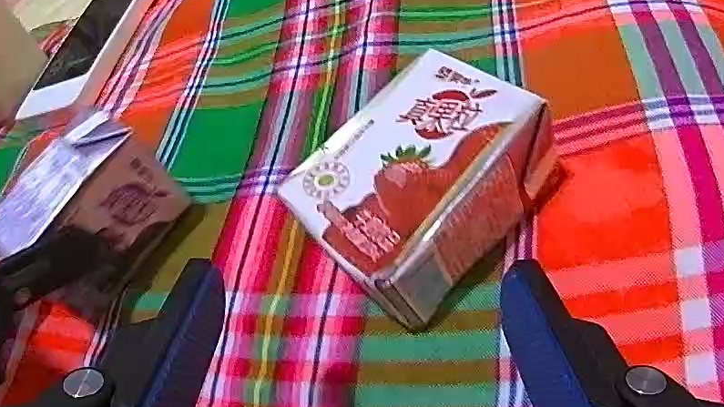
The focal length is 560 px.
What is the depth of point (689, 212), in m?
0.143
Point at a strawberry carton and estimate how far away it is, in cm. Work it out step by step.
Pixel: (439, 167)
Edge pixels: (341, 266), (517, 87)
Apparent size = sqrt((517 - 341)^2 + (266 - 87)^2) = 251 px
Actual size: about 7.1 cm
Distance from the camera = focal length * actual size / apparent size = 560 * 7.1 / 251 = 15.8 cm
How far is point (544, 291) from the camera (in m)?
0.100
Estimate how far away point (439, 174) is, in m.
0.153
